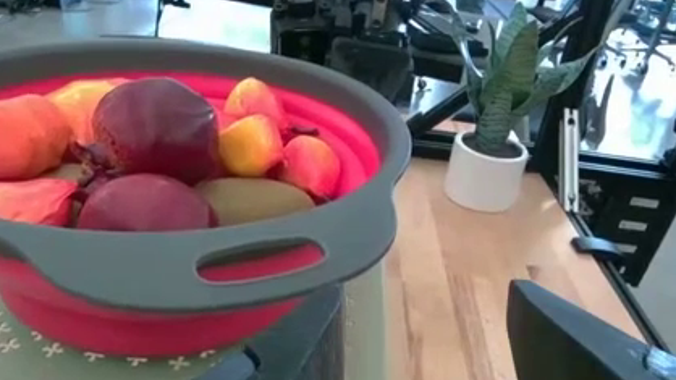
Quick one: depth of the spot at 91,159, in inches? Around 8.0 in
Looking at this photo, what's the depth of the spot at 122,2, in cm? Around 508.0 cm
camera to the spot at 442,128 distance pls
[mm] Around 882 mm
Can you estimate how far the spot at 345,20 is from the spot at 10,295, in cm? Around 30.1 cm
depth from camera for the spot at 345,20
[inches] Around 16.1 in
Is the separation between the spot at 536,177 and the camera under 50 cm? No
